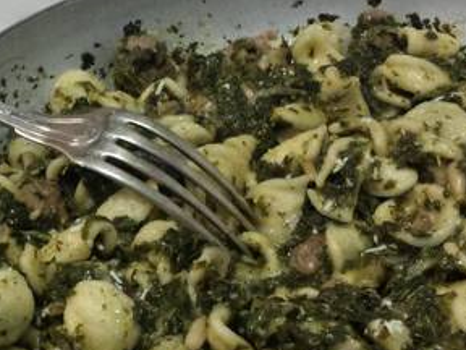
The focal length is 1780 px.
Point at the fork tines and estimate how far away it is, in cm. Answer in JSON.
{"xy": [175, 179], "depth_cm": 59.1}
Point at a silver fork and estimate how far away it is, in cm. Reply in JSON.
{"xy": [70, 136], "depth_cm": 58.6}
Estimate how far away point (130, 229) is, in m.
0.585
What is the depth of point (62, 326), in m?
0.549
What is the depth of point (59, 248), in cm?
57.6
